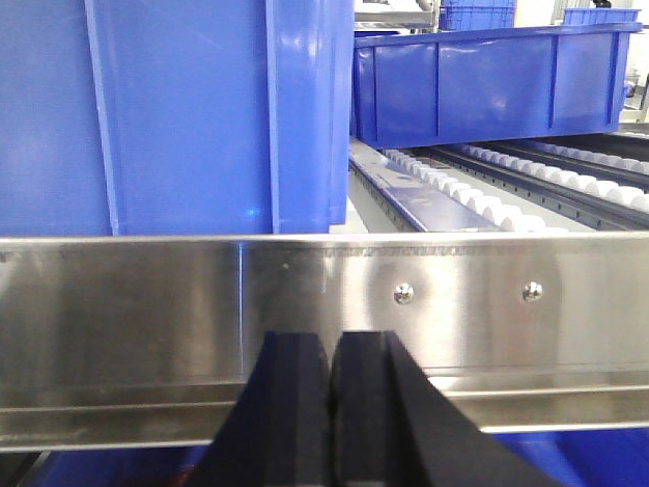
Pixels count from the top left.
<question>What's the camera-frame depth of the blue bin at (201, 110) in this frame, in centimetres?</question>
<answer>22.3 cm.</answer>
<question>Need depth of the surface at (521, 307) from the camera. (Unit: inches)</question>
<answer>9.3 in.</answer>
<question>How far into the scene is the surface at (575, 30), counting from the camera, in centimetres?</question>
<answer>80.2 cm.</answer>
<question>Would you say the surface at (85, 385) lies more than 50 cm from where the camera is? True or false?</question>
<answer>False.</answer>
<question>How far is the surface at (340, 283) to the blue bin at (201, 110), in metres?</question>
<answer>0.098 m.</answer>
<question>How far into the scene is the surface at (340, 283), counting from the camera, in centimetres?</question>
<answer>22.9 cm.</answer>
